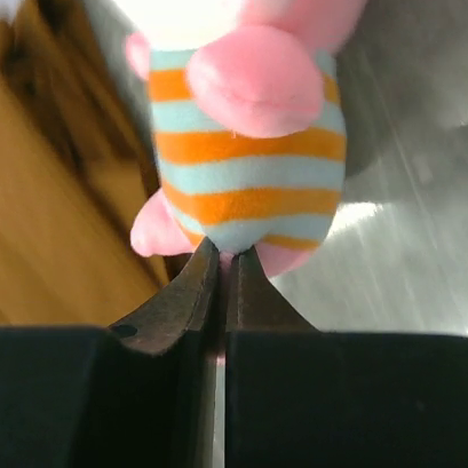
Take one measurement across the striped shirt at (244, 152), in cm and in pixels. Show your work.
Actual size ≈ 6.0 cm
Edge pixels: (157, 152), (344, 152)
Apparent size = 344 - 157 = 187 px
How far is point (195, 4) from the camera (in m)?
0.120
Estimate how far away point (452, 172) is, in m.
0.161
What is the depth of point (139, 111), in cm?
27.0
